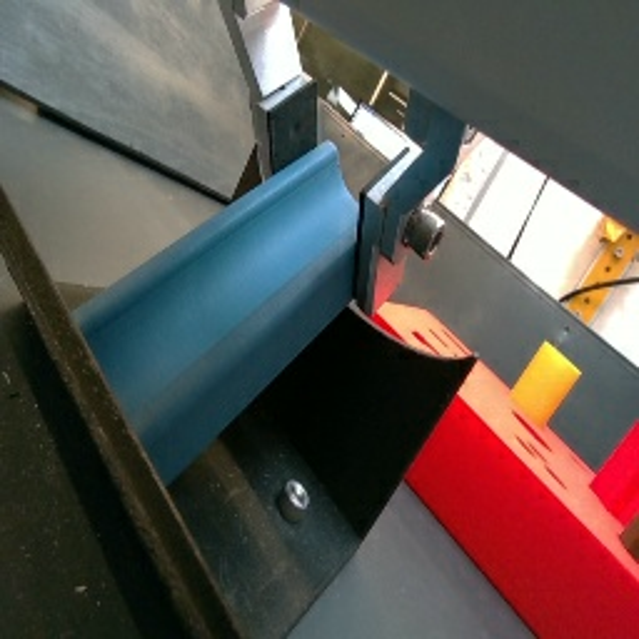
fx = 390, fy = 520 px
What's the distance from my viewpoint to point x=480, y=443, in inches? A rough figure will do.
8
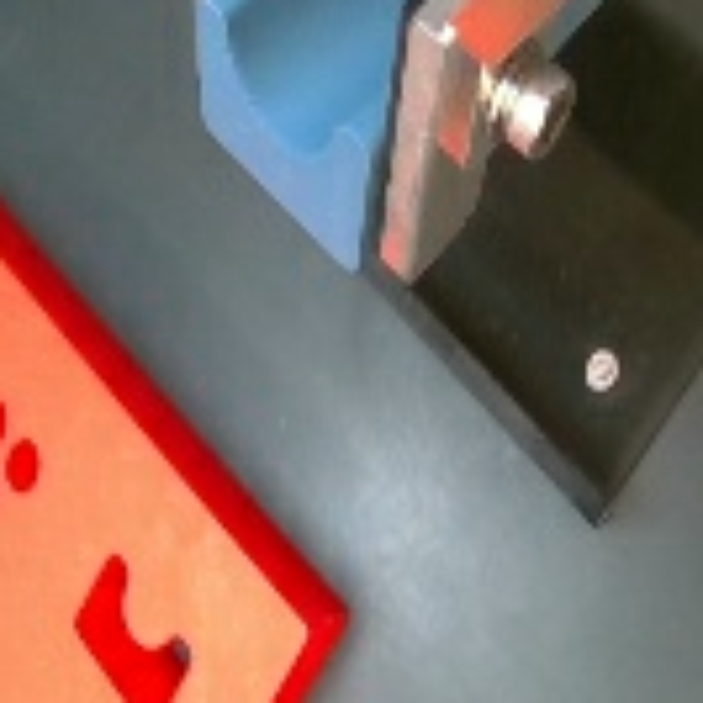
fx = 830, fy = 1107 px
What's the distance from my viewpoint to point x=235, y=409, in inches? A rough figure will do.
13
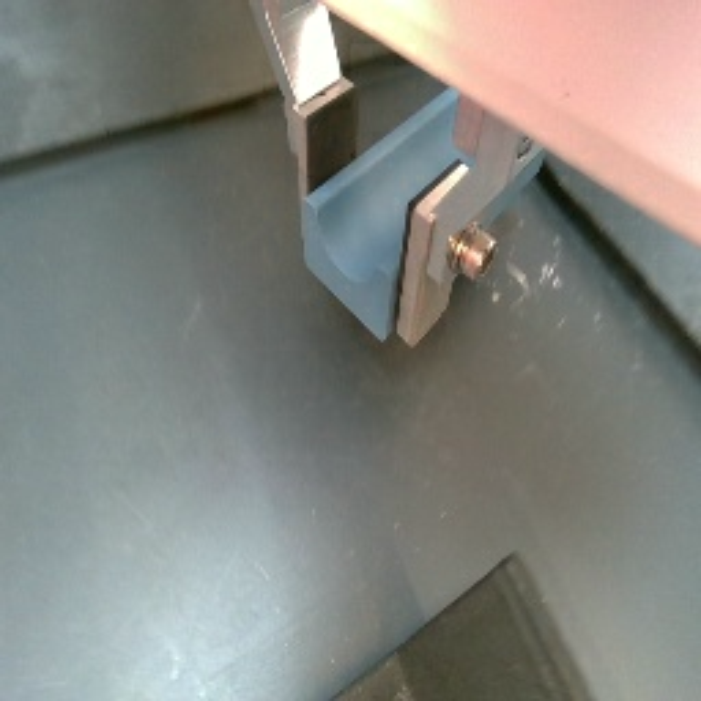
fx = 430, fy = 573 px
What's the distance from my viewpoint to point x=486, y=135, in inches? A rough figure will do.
4
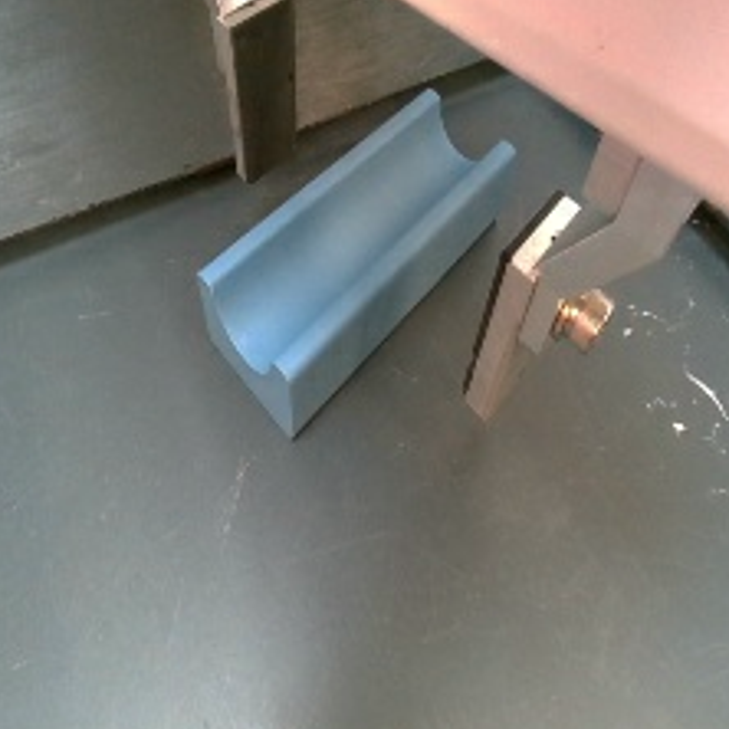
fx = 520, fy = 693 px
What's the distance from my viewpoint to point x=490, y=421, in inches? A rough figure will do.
6
